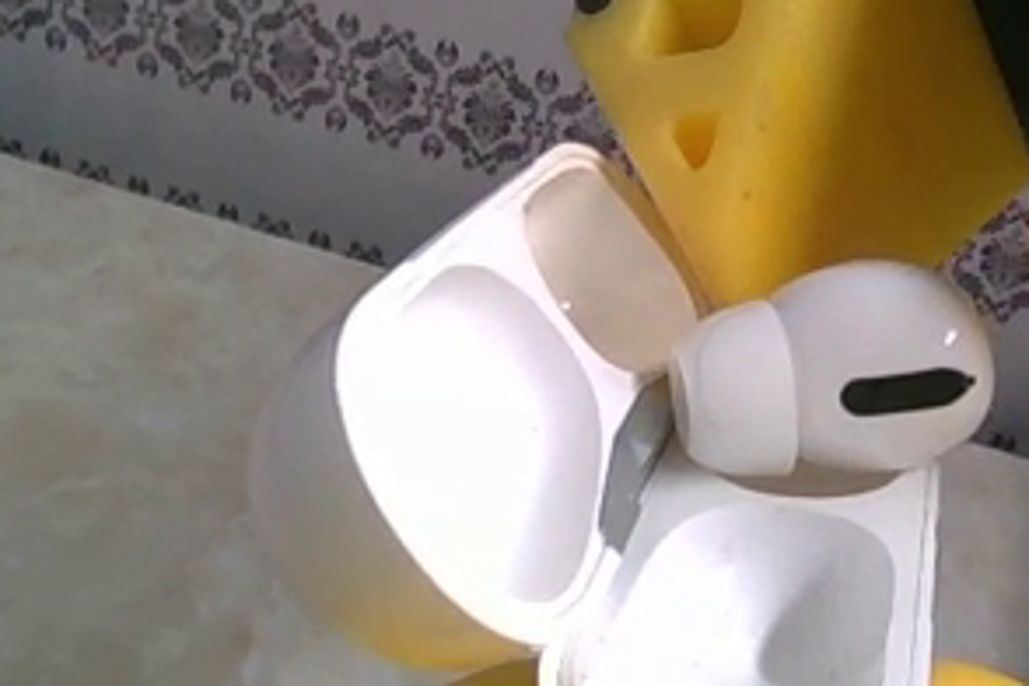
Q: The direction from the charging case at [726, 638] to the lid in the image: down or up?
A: up
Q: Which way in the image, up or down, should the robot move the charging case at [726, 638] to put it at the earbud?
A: up
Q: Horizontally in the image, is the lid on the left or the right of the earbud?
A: left
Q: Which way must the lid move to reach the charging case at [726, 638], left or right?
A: right
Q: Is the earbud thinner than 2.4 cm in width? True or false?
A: true
